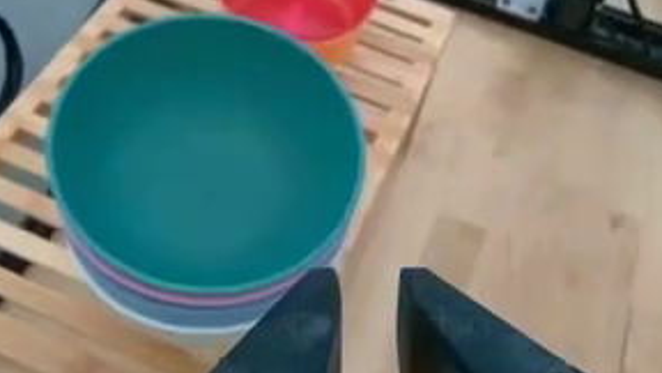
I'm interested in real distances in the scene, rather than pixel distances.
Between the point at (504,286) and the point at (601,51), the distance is 339 mm.
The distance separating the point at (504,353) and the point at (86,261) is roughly 287 mm.
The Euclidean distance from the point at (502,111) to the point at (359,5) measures 280 mm.
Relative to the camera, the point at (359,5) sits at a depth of 563 mm.
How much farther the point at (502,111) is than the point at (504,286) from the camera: 121 mm.
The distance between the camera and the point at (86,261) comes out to 333 mm.
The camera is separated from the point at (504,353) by 76 mm.
